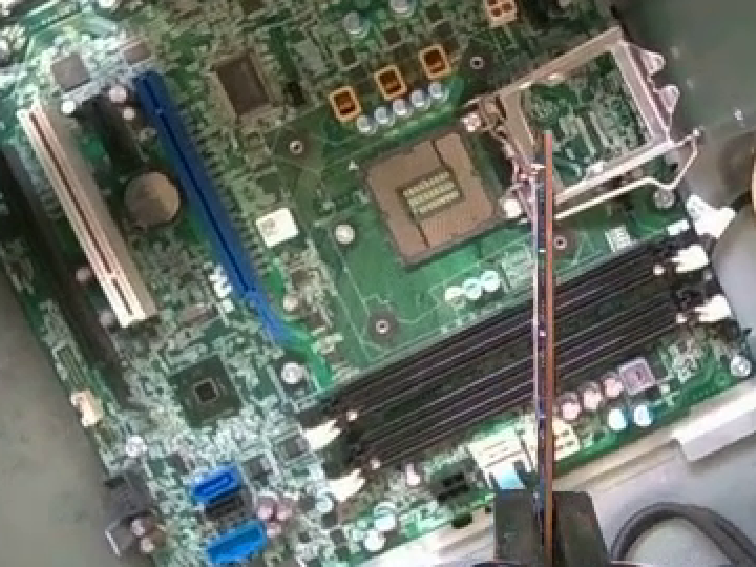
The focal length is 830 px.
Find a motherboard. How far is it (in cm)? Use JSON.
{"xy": [244, 179], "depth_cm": 31.2}
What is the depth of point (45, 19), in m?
0.305
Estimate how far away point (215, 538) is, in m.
0.318
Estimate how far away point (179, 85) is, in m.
0.309
